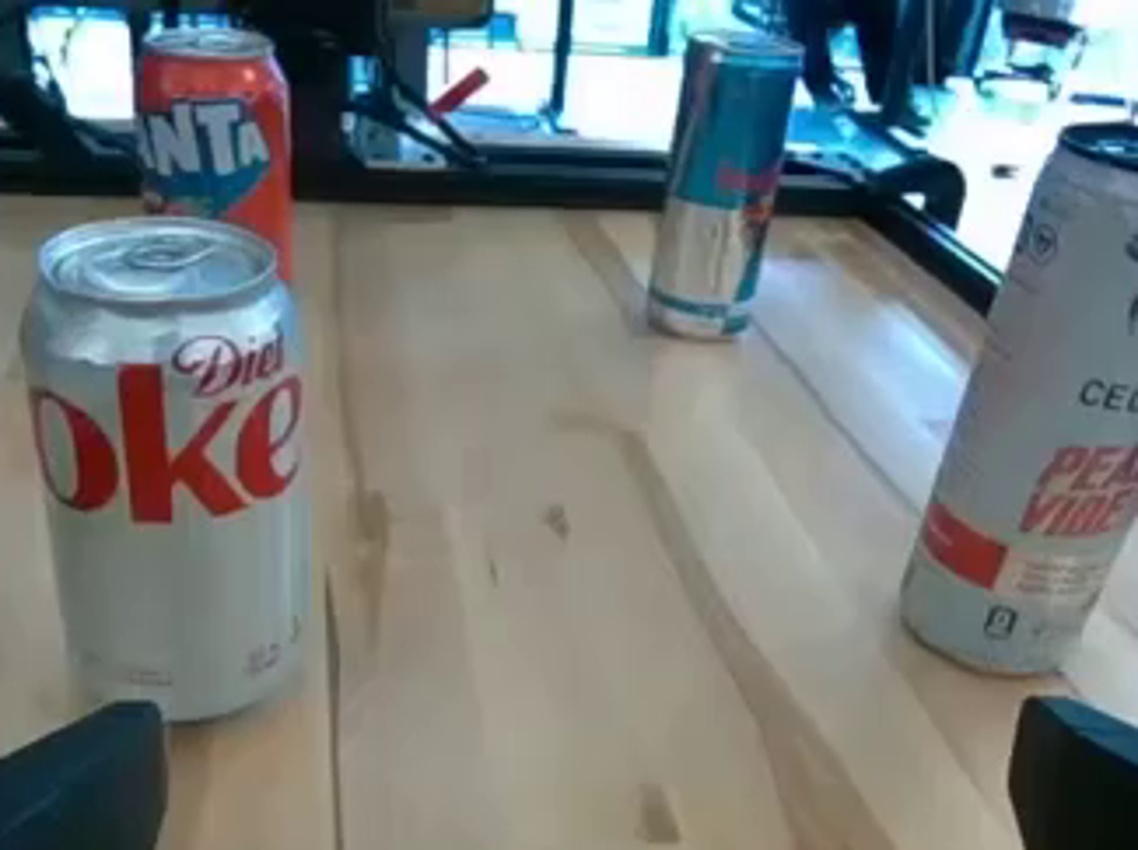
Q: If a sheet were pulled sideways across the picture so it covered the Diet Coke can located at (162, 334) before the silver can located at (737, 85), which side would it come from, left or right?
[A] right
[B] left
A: B
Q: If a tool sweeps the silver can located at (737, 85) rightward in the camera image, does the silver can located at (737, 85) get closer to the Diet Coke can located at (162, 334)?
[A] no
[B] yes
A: A
